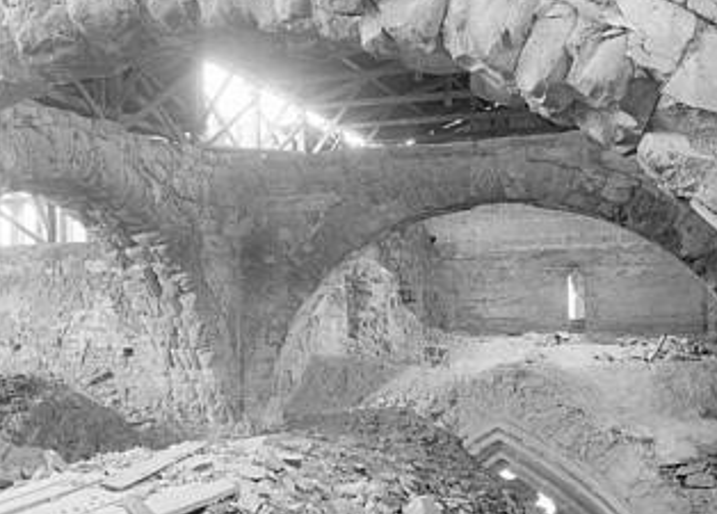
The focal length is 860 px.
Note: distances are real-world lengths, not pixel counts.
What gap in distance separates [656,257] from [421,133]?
4306 millimetres

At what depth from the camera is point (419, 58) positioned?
10.5 ft

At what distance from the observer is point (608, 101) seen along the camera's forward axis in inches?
109

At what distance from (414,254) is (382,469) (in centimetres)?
860

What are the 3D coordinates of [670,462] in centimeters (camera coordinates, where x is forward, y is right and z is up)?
(838, 293, -196)

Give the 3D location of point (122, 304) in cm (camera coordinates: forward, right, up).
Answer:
(849, -241, -49)

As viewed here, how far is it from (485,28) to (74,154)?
173 inches

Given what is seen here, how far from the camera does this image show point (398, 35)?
308 cm

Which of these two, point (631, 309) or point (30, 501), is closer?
point (30, 501)

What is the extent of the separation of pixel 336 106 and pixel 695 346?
17.8 ft

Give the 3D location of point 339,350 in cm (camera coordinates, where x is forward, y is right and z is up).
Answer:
(1117, -28, -123)

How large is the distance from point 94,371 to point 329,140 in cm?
657

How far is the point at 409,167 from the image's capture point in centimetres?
798

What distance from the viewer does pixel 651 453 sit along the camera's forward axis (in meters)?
8.60

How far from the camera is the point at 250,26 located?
339cm

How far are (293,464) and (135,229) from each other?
3.61 meters

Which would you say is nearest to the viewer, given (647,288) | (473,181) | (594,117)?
(594,117)

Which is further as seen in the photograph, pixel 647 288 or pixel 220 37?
pixel 647 288

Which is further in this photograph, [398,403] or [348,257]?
[398,403]

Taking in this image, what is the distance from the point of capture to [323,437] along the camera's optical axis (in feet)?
19.7

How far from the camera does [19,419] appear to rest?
27.0ft

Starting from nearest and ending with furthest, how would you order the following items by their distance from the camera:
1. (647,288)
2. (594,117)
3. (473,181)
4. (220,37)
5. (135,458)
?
(594,117)
(220,37)
(135,458)
(473,181)
(647,288)

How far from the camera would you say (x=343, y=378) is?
426 inches
